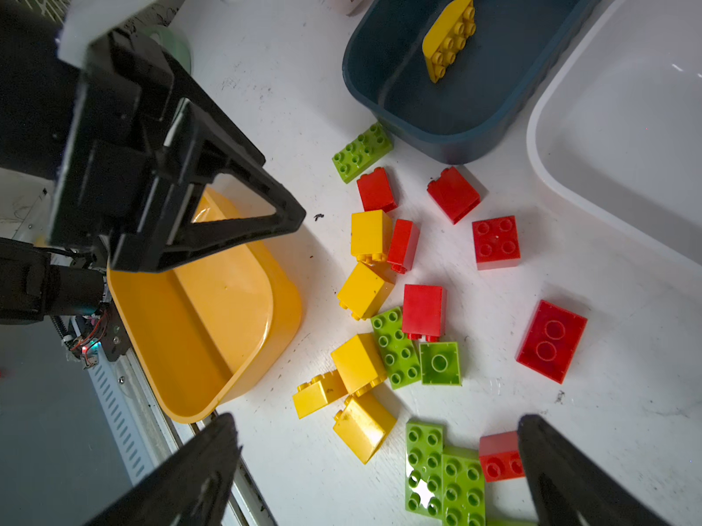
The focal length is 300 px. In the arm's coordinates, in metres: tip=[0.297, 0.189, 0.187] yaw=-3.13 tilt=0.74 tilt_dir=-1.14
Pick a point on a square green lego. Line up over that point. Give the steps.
Square green lego: pixel (397, 349)
Where the gripper would land: (439, 367)
Offset right in the picture ≈ -0.039 m
Offset up in the picture ≈ 0.011 m
Picture right, in the arm's axes = (cos(yaw), sin(yaw)) = (cos(-3.13), sin(-3.13)) = (-1.000, -0.012)
Picture up, in the arm's axes = (-sin(yaw), cos(yaw)) = (0.012, -1.000)
Move = offset right · picture right + offset up · picture up = -0.039 · (-1.000, -0.012) + 0.011 · (0.012, -1.000) = (0.039, -0.011) m
Goal = tip + move = (0.297, 0.189) + (0.039, -0.011) = (0.336, 0.178) m
Distance to move = √(0.039² + (-0.011)²) = 0.041 m
Lined up already (within 0.02 m)? 0.041 ≥ 0.02, so no
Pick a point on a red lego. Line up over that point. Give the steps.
Red lego: pixel (546, 353)
Where the gripper would land: (439, 367)
Offset right in the picture ≈ 0.079 m
Offset up in the picture ≈ 0.013 m
Picture right, in the arm's axes = (cos(yaw), sin(yaw)) = (cos(-3.13), sin(-3.13)) = (-1.000, -0.012)
Picture up, in the arm's axes = (-sin(yaw), cos(yaw)) = (0.012, -1.000)
Move = offset right · picture right + offset up · picture up = 0.079 · (-1.000, -0.012) + 0.013 · (0.012, -1.000) = (-0.079, -0.014) m
Goal = tip + move = (0.297, 0.189) + (-0.079, -0.014) = (0.218, 0.175) m
Distance to move = √((-0.079)² + (-0.014)²) = 0.080 m
Lined up already (within 0.02 m)? 0.080 ≥ 0.02, so no
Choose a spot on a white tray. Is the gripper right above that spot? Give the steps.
White tray: pixel (660, 125)
Where the gripper would land: (439, 367)
Offset right in the picture ≈ 0.176 m
Offset up in the picture ≈ 0.177 m
Picture right, in the arm's axes = (cos(yaw), sin(yaw)) = (cos(-3.13), sin(-3.13)) = (-1.000, -0.012)
Picture up, in the arm's axes = (-sin(yaw), cos(yaw)) = (0.012, -1.000)
Move = offset right · picture right + offset up · picture up = 0.176 · (-1.000, -0.012) + 0.177 · (0.012, -1.000) = (-0.174, -0.179) m
Goal = tip + move = (0.297, 0.189) + (-0.174, -0.179) = (0.123, 0.010) m
Distance to move = √((-0.174)² + (-0.179)²) = 0.250 m
Lined up (within 0.02 m)? 0.250 ≥ 0.02, so no
